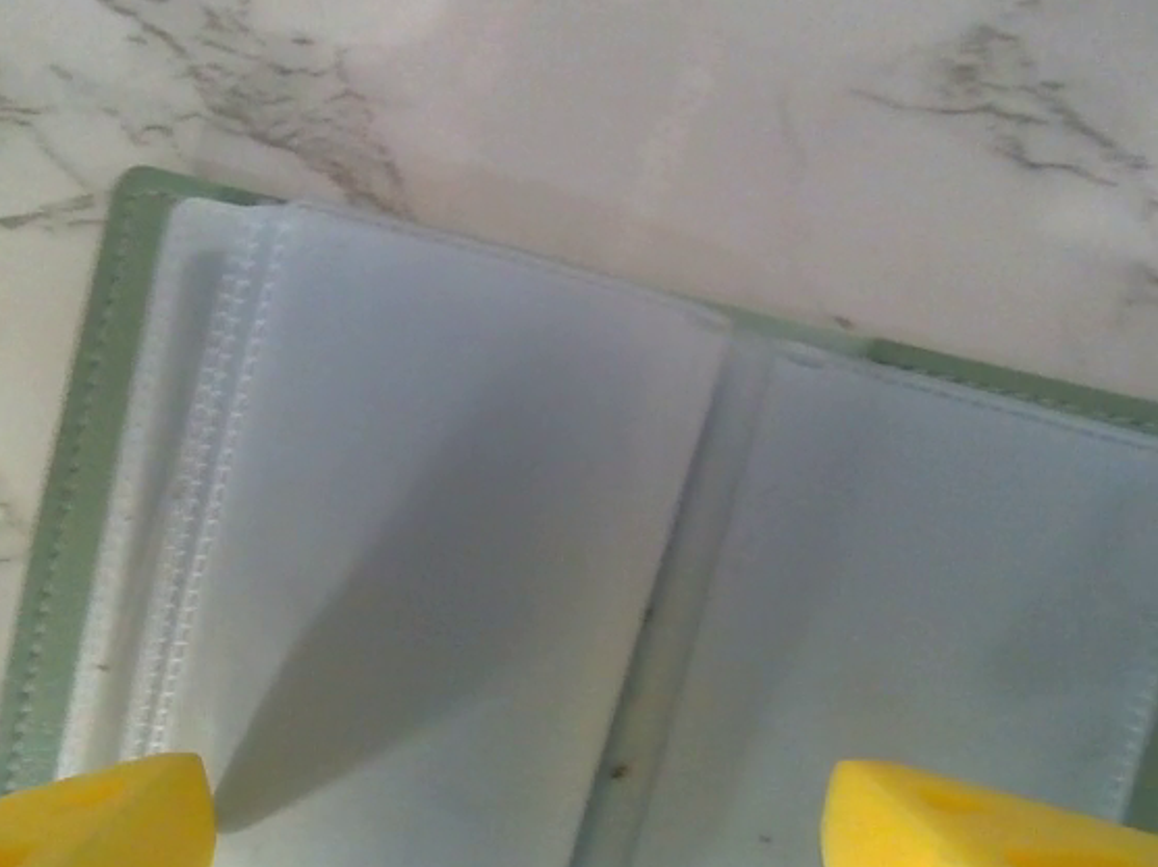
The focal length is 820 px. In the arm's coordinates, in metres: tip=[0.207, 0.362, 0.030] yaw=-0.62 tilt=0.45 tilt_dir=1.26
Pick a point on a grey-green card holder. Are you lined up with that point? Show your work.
Grey-green card holder: pixel (73, 502)
Spot straight below the gripper: (527, 777)
Offset right in the image ≈ -0.069 m
Offset up in the image ≈ 0.033 m
Image right, in the arm's axes = (cos(yaw), sin(yaw)) = (cos(-0.62), sin(-0.62)) = (0.814, -0.581)
Image up, in the arm's axes = (-sin(yaw), cos(yaw)) = (0.581, 0.814)
Move = offset right · image right + offset up · image up = -0.069 · (0.814, -0.581) + 0.033 · (0.581, 0.814) = (-0.037, 0.067) m
Goal = tip + move = (0.207, 0.362) + (-0.037, 0.067) = (0.170, 0.429) m
Length of the move = √((-0.037)² + 0.067²) = 0.077 m
Lined up (within 0.02 m)? 0.077 ≥ 0.02, so no
